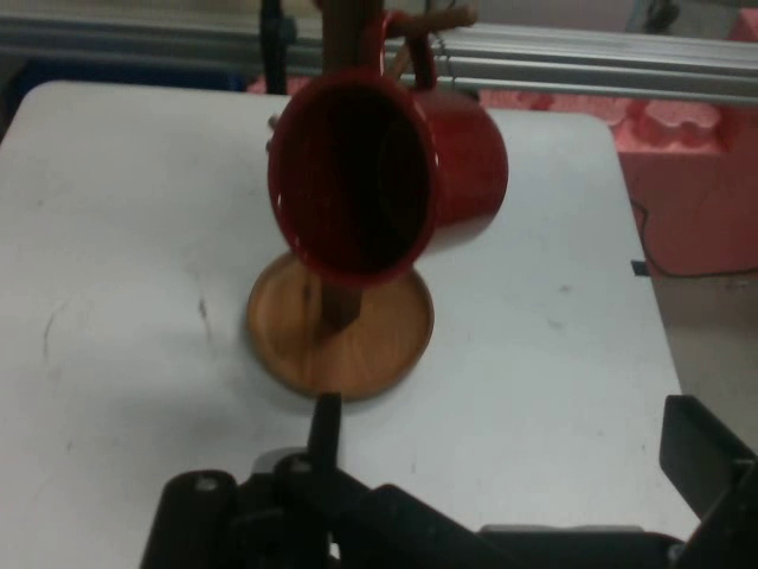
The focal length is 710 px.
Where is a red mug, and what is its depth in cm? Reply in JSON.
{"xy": [380, 165], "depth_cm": 41.9}
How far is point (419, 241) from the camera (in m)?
0.318
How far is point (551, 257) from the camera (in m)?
0.635
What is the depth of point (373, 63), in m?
0.340
